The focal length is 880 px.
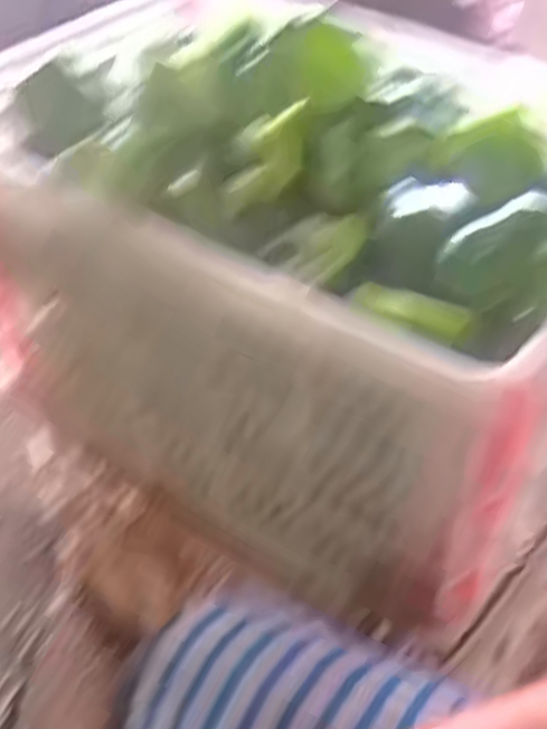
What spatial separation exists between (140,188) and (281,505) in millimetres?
250

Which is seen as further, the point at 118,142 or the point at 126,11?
the point at 126,11

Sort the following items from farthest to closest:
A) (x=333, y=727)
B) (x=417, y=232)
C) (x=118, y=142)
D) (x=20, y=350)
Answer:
(x=20, y=350)
(x=118, y=142)
(x=417, y=232)
(x=333, y=727)

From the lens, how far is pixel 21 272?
29.17 inches

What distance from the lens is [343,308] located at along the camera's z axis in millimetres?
499

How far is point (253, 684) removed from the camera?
0.45m

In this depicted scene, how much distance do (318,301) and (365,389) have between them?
6.1cm

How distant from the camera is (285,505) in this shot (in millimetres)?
657

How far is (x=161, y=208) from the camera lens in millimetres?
629

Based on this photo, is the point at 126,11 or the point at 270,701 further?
the point at 126,11

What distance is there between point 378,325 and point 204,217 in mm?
197

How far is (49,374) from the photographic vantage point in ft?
2.58

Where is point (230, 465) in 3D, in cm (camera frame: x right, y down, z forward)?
(-3.3, 8.0, 68.4)

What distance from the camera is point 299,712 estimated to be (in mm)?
442

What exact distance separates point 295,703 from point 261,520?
0.824 feet

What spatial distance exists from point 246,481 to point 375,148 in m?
0.26

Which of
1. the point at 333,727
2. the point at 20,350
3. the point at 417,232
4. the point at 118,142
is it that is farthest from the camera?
the point at 20,350

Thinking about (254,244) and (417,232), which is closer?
(417,232)

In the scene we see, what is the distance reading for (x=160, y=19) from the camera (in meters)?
0.86

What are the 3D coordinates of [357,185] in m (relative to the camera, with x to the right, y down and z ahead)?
(0.059, -0.123, 0.621)

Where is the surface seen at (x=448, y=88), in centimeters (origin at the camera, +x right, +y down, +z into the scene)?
(13.8, -21.5, 71.0)

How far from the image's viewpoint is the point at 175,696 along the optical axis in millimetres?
474

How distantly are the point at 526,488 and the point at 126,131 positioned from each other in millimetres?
379
